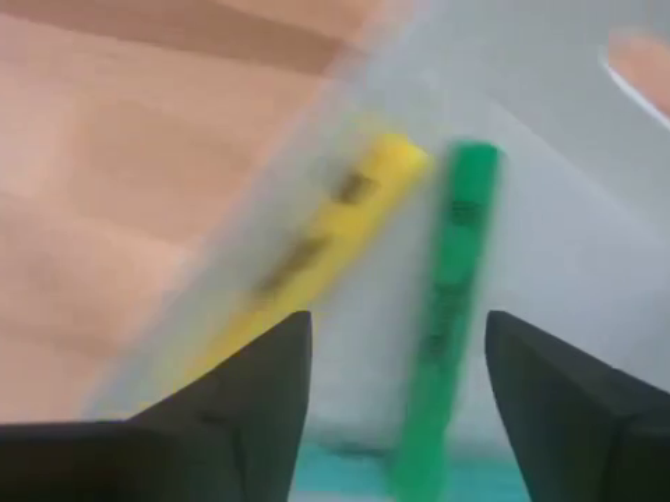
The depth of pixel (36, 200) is 0.185 meters.
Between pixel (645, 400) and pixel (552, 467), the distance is 0.022 meters.
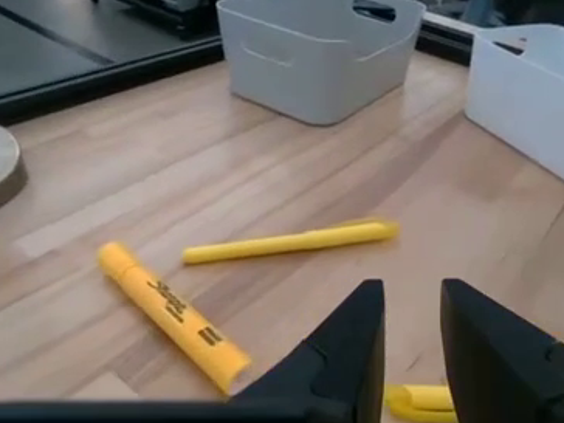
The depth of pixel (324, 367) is 0.067 meters.
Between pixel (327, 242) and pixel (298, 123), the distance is 0.178 meters.
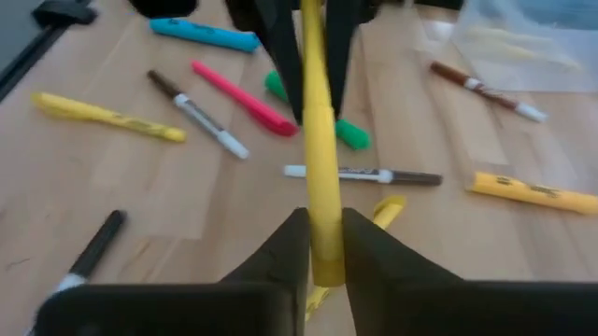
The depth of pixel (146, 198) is 0.225 meters.
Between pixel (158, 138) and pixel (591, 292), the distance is 0.271 meters.
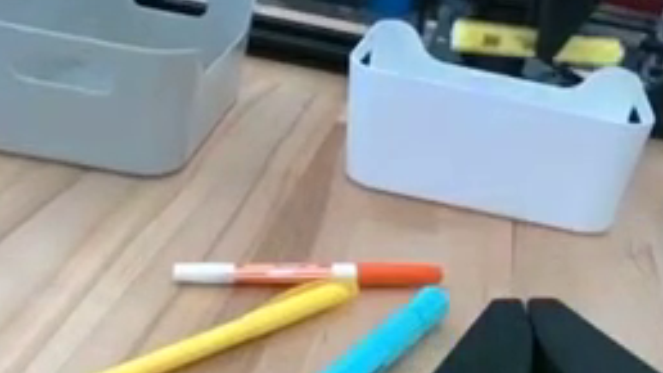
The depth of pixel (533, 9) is 0.532 meters.
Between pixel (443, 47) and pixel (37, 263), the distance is 0.288 meters.
